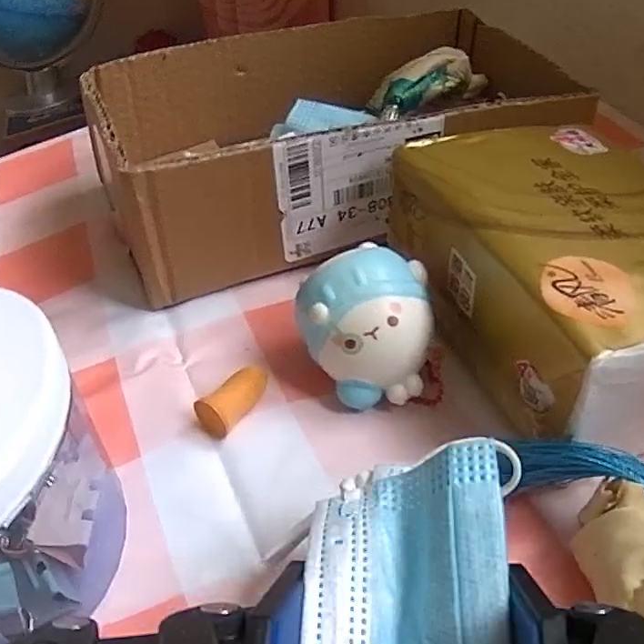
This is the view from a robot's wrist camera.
Raising the minimum range of a depth filter until one of the folded blue face mask at (417, 571) or the blue-and-white plush toy at (367, 330) is dropped, which goes first?
Answer: the folded blue face mask
A scan reads the image's pixels row by row starting from the bottom. Which does it reach first, the blue-and-white plush toy at (367, 330) or the folded blue face mask at (417, 571)?
Answer: the folded blue face mask
If an editor dragged the two together until they overlapped, respecting occlusion by depth, which of the blue-and-white plush toy at (367, 330) or the folded blue face mask at (417, 571) would get covered?
Answer: the blue-and-white plush toy
